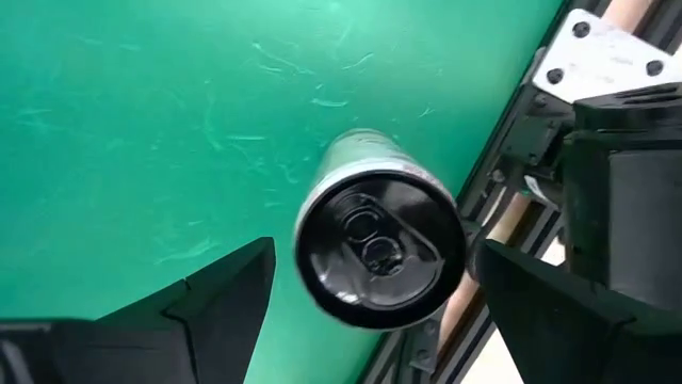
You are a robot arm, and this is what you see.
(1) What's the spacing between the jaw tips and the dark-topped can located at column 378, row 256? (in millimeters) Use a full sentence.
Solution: From the end effector fingertips to the dark-topped can located at column 378, row 256 it is 14 mm.
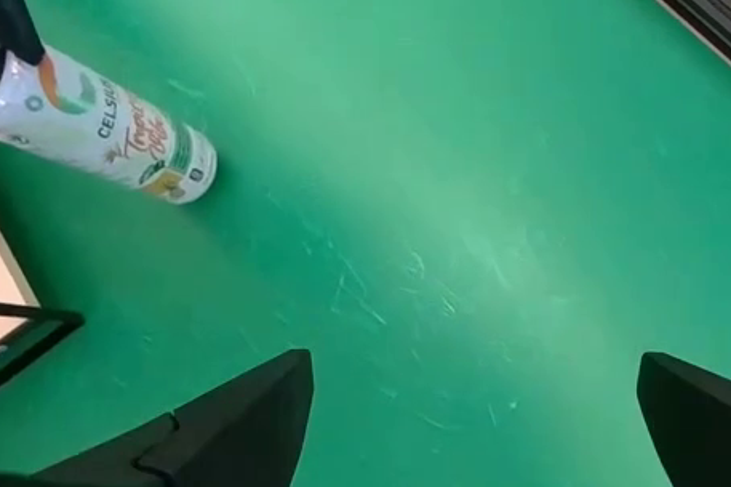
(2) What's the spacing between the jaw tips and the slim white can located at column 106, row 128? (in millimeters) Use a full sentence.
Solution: From the end effector fingertips to the slim white can located at column 106, row 128 it is 285 mm.
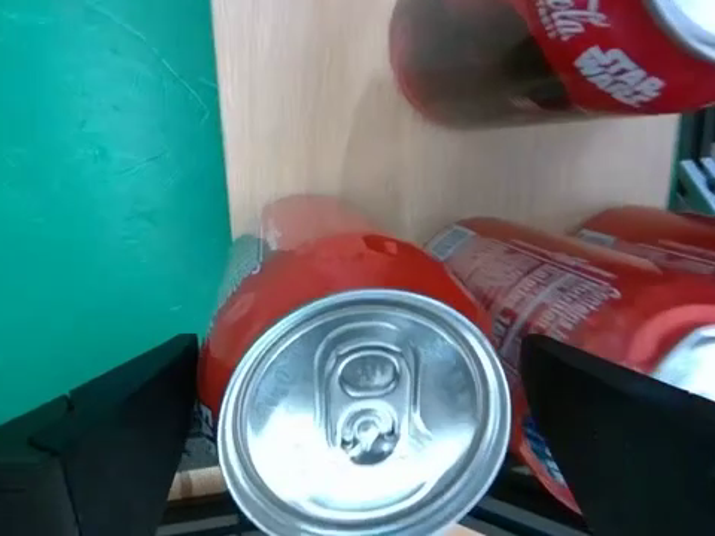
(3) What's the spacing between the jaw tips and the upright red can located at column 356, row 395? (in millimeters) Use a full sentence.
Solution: From the end effector fingertips to the upright red can located at column 356, row 395 it is 26 mm.
